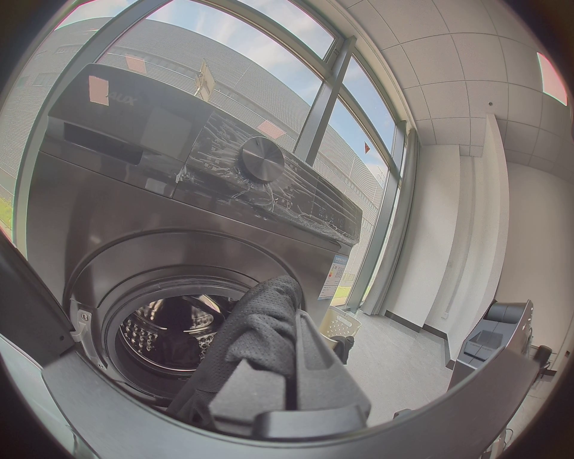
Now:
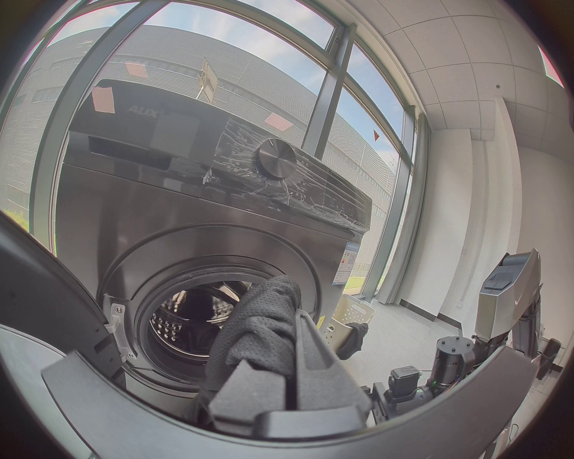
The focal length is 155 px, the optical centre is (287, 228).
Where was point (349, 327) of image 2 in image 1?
[334, 341]
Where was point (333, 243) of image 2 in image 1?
[320, 254]
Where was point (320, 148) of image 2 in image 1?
[311, 156]
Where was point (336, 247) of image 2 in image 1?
[323, 258]
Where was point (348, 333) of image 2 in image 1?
[333, 347]
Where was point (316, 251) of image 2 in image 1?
[302, 264]
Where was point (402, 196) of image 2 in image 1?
[389, 209]
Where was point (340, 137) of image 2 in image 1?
[331, 148]
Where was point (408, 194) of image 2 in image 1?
[395, 207]
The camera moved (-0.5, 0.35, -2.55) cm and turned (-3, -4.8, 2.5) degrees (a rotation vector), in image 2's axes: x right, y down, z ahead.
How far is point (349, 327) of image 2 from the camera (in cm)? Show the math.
Same point in image 1: (334, 341)
Lens distortion: too large to triangulate
Depth by eye ≈ 58.3 cm
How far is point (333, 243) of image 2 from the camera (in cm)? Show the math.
Same point in image 1: (320, 254)
Lens distortion: small
Corrected for the turn = (320, 254) rotated by (3, 4.8, -2.5) degrees = (335, 244)
Parallax in x = 335 - 333 = 2 px, too small to triangulate
Depth by eye ≈ 32.0 cm
